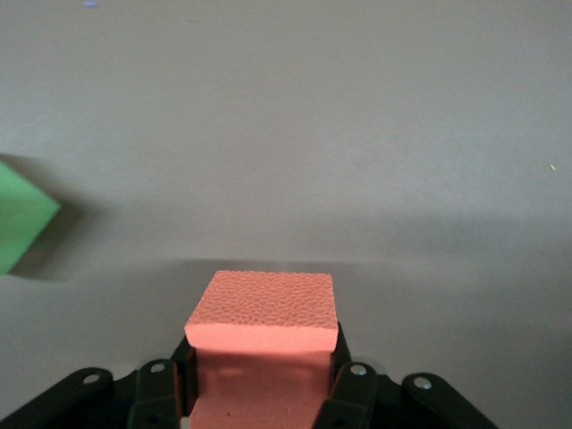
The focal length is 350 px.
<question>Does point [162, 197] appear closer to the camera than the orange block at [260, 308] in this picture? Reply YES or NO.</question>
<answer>NO</answer>
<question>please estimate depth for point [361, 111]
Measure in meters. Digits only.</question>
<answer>0.251</answer>
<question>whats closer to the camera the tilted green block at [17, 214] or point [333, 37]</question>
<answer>tilted green block at [17, 214]</answer>
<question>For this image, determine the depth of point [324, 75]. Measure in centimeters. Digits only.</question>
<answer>24.6</answer>
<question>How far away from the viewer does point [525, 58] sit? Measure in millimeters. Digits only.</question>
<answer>260</answer>
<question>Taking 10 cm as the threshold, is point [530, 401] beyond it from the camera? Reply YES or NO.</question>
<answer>YES</answer>
